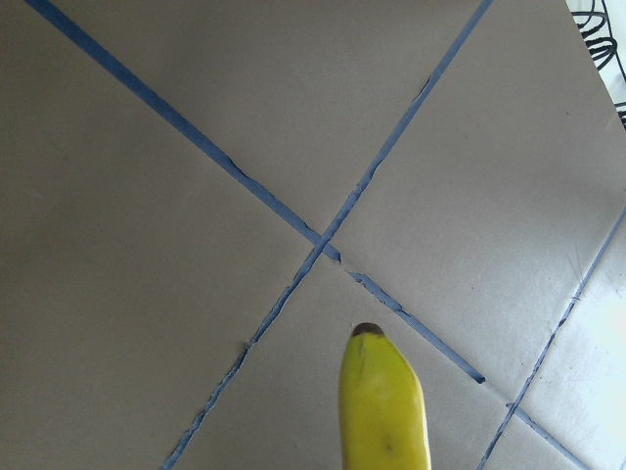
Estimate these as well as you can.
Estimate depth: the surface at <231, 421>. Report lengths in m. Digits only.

0.389

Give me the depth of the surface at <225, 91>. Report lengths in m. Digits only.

0.338

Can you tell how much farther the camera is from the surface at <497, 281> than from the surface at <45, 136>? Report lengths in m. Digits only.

0.254

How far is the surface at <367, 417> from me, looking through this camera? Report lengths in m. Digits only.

0.138

